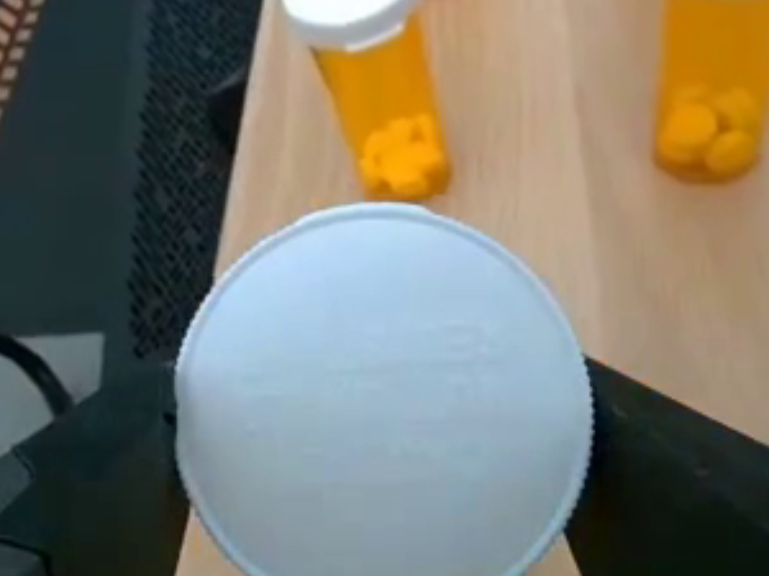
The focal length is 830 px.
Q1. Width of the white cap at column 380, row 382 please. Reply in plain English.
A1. I'd put it at 0.046 meters.

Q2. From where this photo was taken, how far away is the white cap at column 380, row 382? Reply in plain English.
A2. Roughly 0.092 meters.

